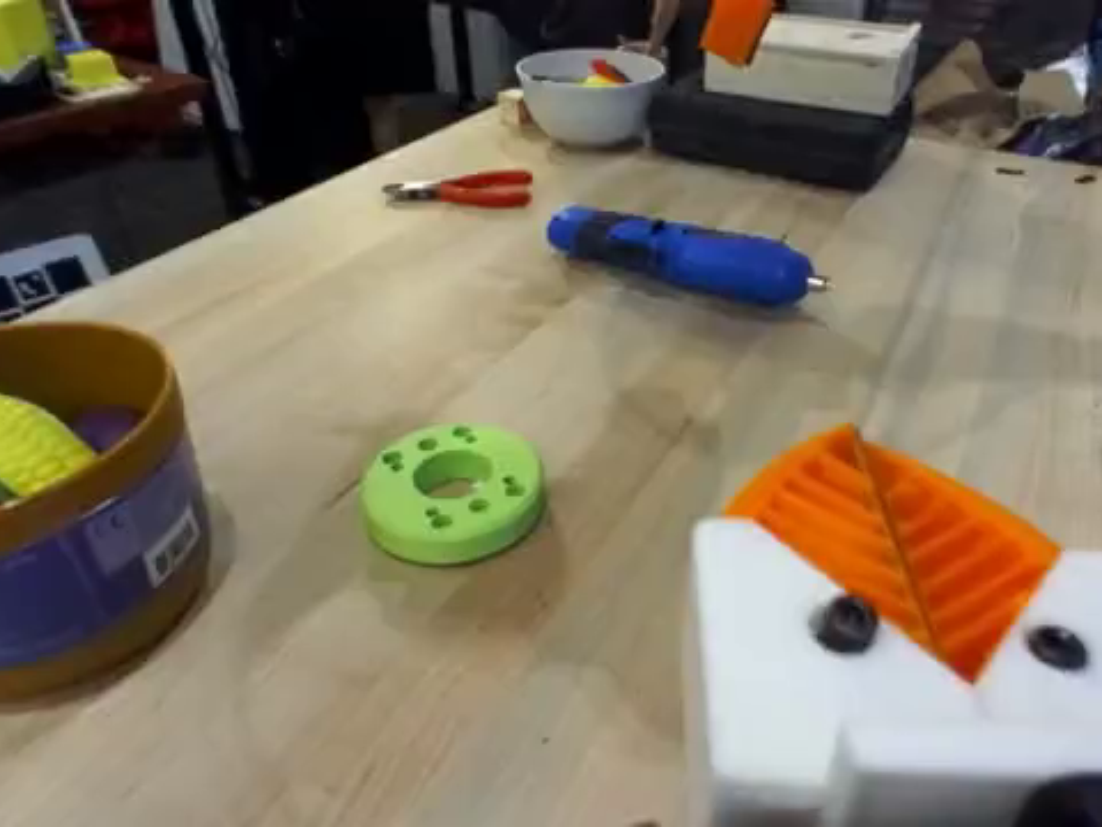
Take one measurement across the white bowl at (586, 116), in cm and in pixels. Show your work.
Actual size ≈ 12.6 cm
Opposite edges: (524, 97), (650, 97)
Size in the image = 650 - 524 = 126 px
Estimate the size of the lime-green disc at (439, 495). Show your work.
Actual size ≈ 8.6 cm
Opposite edges: (361, 495), (542, 495)
Size in the image = 542 - 361 = 181 px
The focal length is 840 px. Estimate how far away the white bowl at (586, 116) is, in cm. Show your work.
Distance from the camera = focal length · actual size / size in the image = 840 · 12.6 / 126 = 84.0 cm
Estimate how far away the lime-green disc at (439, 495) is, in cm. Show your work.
Distance from the camera = focal length · actual size / size in the image = 840 · 8.6 / 181 = 39.9 cm
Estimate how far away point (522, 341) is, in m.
0.555
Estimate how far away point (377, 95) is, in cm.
238.0
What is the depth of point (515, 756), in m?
0.312
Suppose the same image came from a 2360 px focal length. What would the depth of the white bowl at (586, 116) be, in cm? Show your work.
Distance from the camera = focal length · actual size / size in the image = 2360 · 12.6 / 126 = 236.0 cm
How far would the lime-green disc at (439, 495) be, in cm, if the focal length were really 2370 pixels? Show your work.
Distance from the camera = focal length · actual size / size in the image = 2370 · 8.6 / 181 = 112.6 cm
